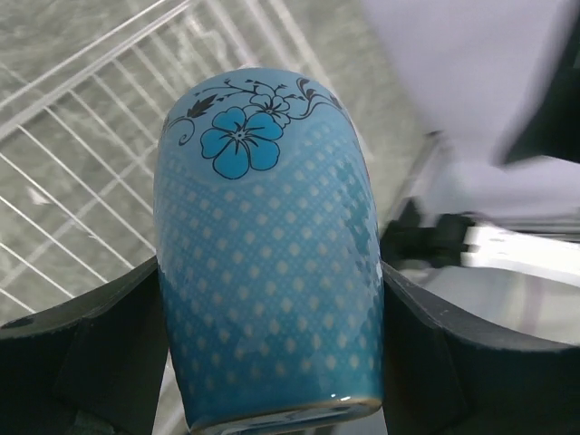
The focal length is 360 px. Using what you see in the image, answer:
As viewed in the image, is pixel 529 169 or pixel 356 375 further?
pixel 529 169

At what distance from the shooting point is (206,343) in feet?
0.282

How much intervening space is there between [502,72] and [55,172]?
2.347 feet

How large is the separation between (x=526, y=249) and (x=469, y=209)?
1.295 feet

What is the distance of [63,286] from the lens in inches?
13.78

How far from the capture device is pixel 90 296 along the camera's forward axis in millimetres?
94

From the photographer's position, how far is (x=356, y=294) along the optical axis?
0.093 metres

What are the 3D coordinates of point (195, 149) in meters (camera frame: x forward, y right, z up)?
(0.105, -0.028, 0.021)

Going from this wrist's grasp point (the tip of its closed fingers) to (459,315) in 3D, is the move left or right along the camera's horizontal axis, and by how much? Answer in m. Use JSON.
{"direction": "right", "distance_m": 0.047}

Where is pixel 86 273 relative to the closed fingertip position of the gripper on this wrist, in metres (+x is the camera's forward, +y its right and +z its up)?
(0.214, -0.203, -0.037)

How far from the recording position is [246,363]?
82mm

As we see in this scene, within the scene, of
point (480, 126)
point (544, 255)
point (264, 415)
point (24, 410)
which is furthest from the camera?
point (480, 126)

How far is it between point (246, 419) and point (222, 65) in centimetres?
46.1

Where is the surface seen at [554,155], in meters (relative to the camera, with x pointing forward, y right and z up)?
(0.247, 0.187, 0.045)

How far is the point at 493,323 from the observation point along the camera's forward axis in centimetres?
7.9

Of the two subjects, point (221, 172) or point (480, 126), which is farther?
point (480, 126)

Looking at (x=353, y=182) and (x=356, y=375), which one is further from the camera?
(x=353, y=182)

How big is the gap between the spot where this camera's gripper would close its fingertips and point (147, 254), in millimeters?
297

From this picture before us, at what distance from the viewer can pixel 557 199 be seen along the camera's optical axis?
2.551ft

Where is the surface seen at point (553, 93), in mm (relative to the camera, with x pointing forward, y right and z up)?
(227, 171, 82)

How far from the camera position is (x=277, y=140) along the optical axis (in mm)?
103

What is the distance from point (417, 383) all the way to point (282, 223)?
5.1 centimetres

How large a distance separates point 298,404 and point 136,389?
4.9 cm

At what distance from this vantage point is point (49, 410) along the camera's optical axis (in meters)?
0.066

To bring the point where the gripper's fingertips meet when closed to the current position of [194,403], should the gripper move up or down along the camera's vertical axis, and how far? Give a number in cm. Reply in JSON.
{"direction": "down", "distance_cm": 2.7}

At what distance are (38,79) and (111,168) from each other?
0.104m

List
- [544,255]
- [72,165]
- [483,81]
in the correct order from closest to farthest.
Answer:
1. [72,165]
2. [544,255]
3. [483,81]
